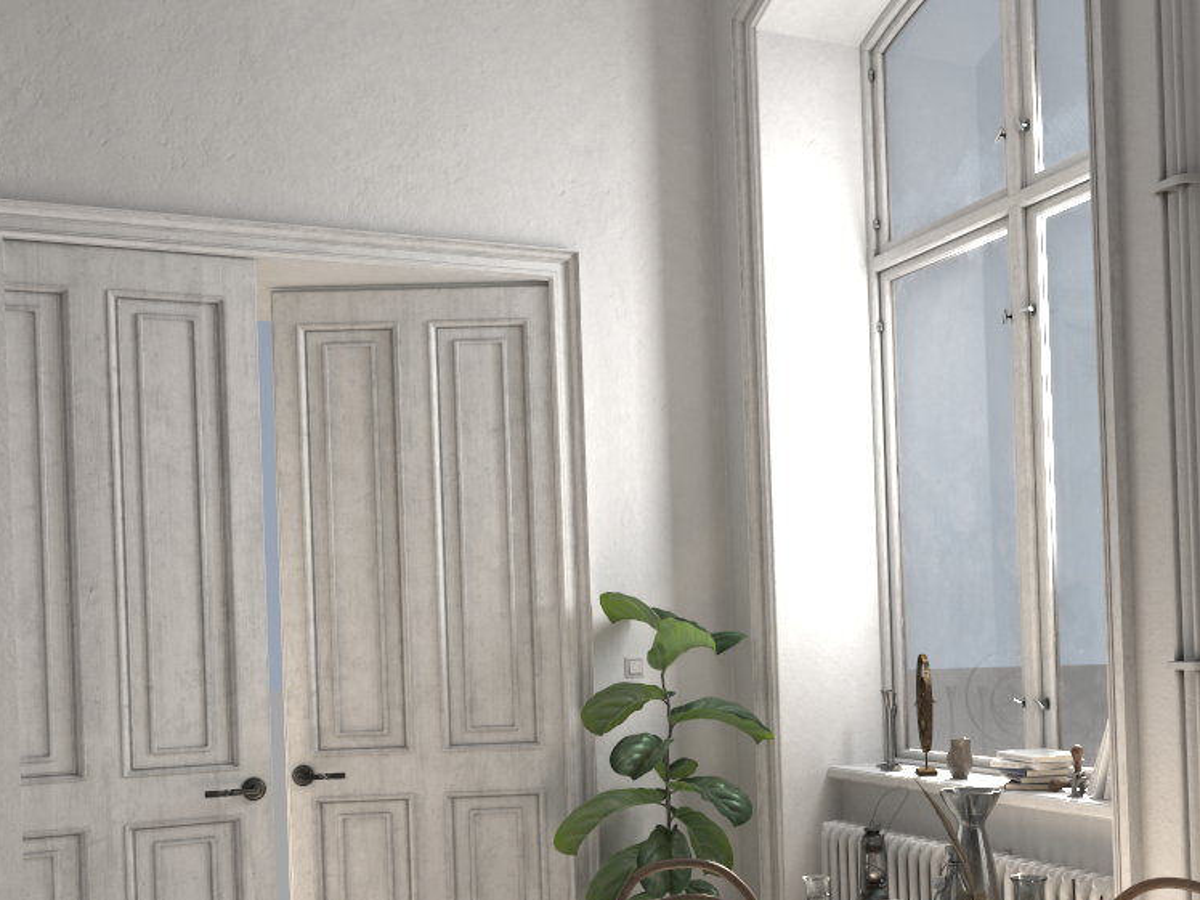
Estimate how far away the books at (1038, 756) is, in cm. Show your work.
Edges: (995, 757), (1072, 757)
Actual span ≈ 24.5 cm
Span in the image = 1072 - 995 = 77 px
Focal length ≈ 1420 px
Depth = focal length × actual span / span in the image = 1420 × 24.5 / 77 = 451.8 cm
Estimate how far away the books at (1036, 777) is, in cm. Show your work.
Edges: (1003, 773), (1068, 776)
Actual span ≈ 21.0 cm
Span in the image = √((1068 - 1003)² + (776 - 773)²) = 65 px
Depth = focal length × actual span / span in the image = 1420 × 21.0 / 65 = 458.8 cm
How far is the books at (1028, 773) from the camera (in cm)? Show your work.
Edges: (1001, 773), (1069, 771)
Actual span ≈ 21.9 cm
Span in the image = √((1069 - 1001)² + (773 - 771)²) = 68 px
Depth = focal length × actual span / span in the image = 1420 × 21.9 / 68 = 457.3 cm
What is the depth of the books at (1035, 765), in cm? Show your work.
Edges: (989, 764), (1072, 766)
Actual span ≈ 26.2 cm
Span in the image = √((1072 - 989)² + (766 - 764)²) = 83 px
Depth = focal length × actual span / span in the image = 1420 × 26.2 / 83 = 448.2 cm
